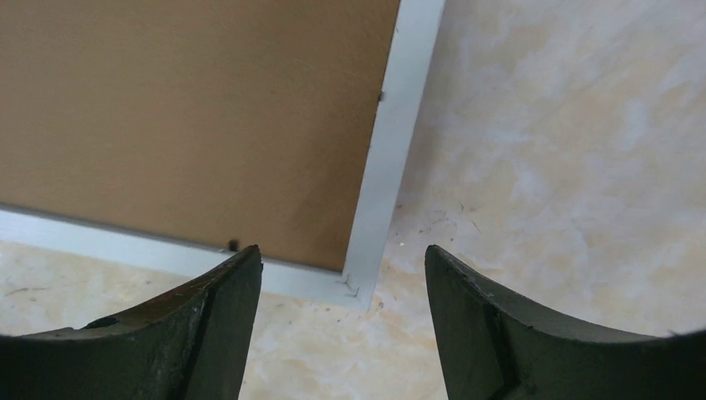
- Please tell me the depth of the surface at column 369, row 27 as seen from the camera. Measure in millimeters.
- 151 millimetres.
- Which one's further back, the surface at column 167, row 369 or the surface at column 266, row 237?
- The surface at column 266, row 237.
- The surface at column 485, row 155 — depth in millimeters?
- 187 millimetres.
